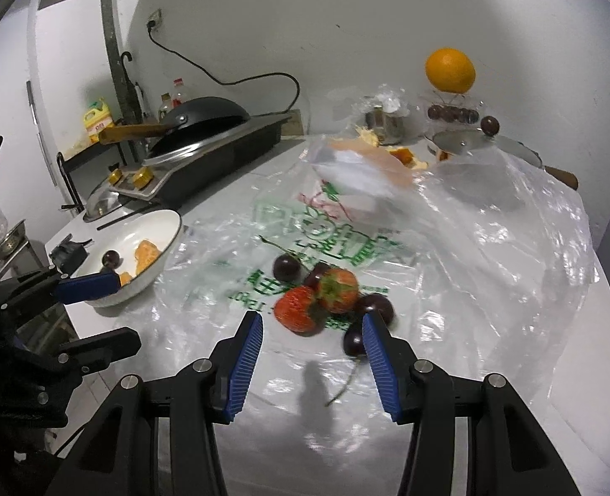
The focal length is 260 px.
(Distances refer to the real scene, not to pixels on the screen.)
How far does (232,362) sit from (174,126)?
0.60 meters

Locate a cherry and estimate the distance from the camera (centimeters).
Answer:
(354, 343), 15.0 centimeters

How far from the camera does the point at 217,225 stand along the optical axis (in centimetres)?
26.6

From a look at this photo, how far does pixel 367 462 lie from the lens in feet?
0.34

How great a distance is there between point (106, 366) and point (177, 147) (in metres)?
0.45

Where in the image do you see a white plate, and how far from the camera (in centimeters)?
(157, 226), 34.2 centimeters

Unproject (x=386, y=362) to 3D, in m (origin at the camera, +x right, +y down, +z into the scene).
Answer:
(0.028, 0.040, 0.080)

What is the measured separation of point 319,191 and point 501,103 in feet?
1.71

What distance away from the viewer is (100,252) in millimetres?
309

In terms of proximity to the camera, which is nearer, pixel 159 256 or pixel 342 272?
pixel 342 272

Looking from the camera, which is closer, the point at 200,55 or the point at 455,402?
the point at 455,402

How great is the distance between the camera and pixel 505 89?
0.36 m

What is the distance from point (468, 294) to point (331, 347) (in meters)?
0.10

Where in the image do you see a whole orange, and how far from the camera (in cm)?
(451, 70), 30.4 cm

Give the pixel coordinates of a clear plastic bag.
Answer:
(462, 243)

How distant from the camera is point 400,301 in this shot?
0.19 m

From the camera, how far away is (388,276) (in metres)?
0.22

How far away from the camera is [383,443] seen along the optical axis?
0.365 feet

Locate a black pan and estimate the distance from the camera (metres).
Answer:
(207, 117), 0.526 metres

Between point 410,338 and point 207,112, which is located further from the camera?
point 207,112

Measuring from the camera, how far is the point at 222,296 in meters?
0.23

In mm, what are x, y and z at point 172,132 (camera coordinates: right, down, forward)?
(-311, -269, 503)
